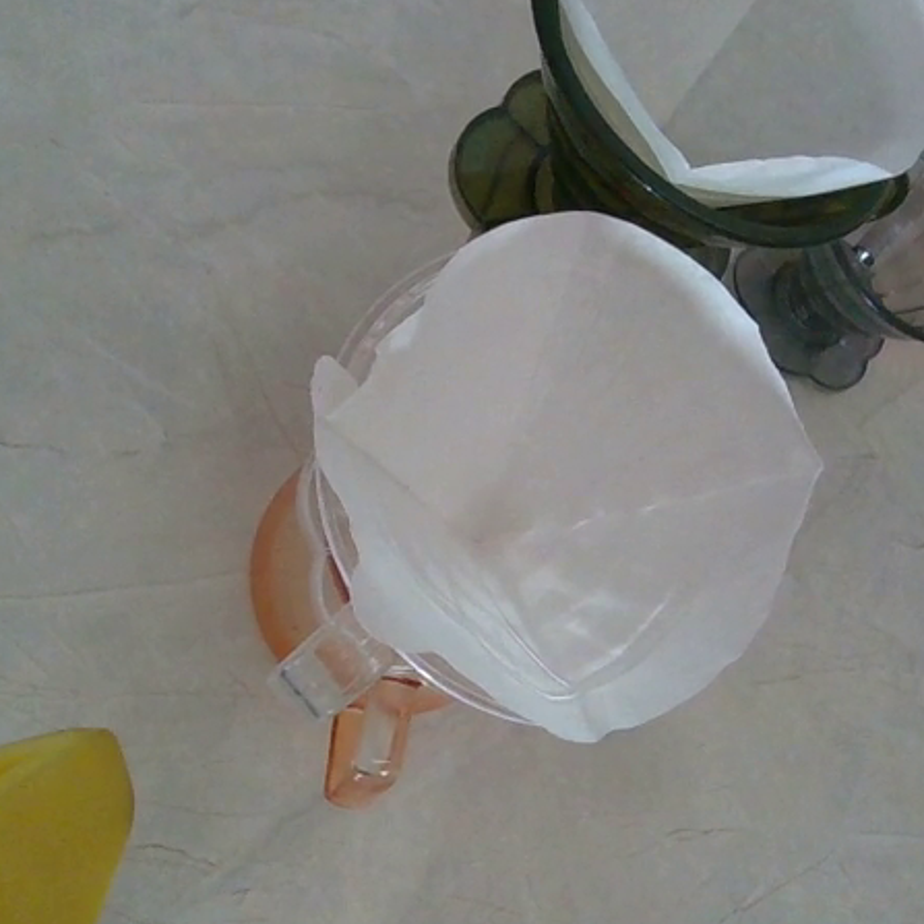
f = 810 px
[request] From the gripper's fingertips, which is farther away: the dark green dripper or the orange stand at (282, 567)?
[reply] orange stand
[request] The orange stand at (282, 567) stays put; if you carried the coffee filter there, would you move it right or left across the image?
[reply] left
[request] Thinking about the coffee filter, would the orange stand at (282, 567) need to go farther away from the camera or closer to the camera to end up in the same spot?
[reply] closer
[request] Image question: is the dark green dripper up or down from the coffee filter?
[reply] up
